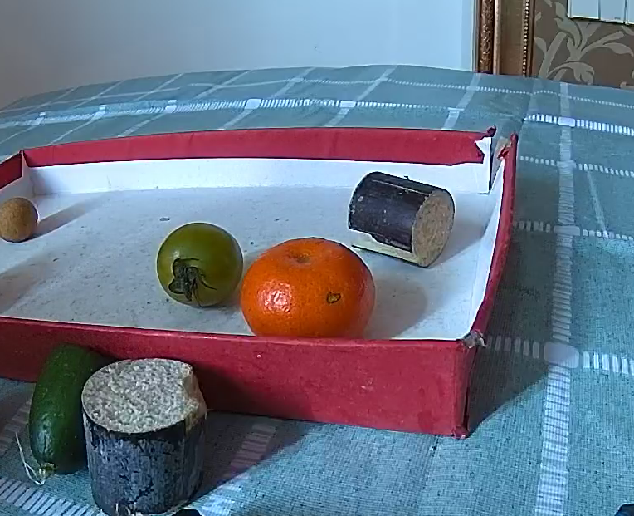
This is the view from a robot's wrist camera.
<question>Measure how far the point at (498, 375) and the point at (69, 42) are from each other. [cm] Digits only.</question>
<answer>98.5</answer>
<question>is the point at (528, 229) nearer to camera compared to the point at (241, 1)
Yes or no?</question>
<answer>Yes</answer>
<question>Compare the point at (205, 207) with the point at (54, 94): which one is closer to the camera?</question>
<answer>point at (205, 207)</answer>
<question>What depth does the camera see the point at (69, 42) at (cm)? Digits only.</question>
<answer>95.1</answer>
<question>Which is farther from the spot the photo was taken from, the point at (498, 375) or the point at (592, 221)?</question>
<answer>point at (592, 221)</answer>
